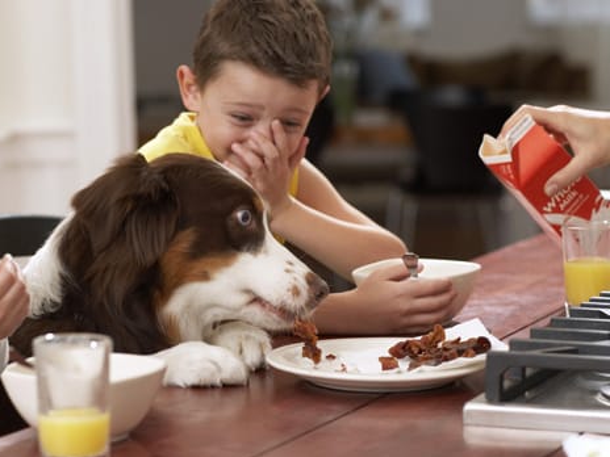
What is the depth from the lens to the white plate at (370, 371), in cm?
227.1
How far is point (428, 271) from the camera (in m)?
2.638
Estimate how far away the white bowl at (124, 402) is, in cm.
206.3
